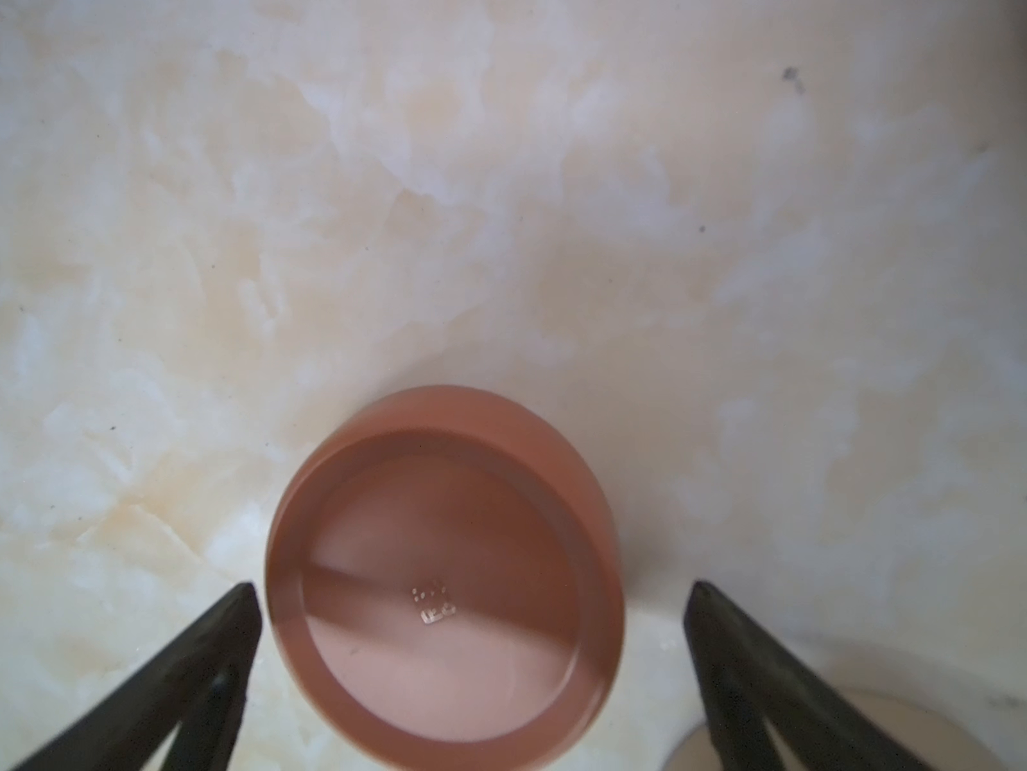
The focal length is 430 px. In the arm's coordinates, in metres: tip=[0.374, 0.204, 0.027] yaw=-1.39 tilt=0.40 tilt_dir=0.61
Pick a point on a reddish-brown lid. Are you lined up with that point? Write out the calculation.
Reddish-brown lid: at (444, 584)
Going straight down, the gripper lands at: (474, 615)
Offset right in the picture ~ -0.005 m
Offset up in the picture ~ 0.009 m
Picture right, in the arm's axes = (cos(yaw), sin(yaw)) = (cos(-1.39), sin(-1.39)) = (0.180, -0.984)
Picture up, in the arm's axes = (-sin(yaw), cos(yaw)) = (0.984, 0.180)
Move = offset right * picture right + offset up * picture up = -0.005 * (0.180, -0.984) + 0.009 * (0.984, 0.180) = (0.008, 0.007) m
Goal = tip + move = (0.374, 0.204) + (0.008, 0.007) = (0.382, 0.211) m
Distance to move = sqrt(0.008**2 + 0.007**2) = 0.011 m
Lined up (within 0.02 m)? 0.011 < 0.02, so yes
